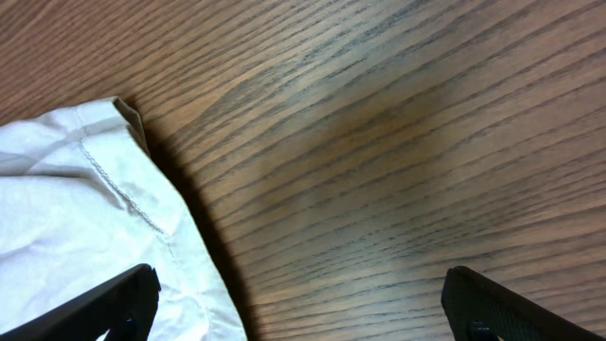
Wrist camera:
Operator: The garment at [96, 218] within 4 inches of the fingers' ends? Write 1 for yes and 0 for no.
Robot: 0
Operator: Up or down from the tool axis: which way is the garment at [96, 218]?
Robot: down
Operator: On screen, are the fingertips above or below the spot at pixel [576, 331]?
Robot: above
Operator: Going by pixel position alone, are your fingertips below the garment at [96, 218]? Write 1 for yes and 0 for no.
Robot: 1
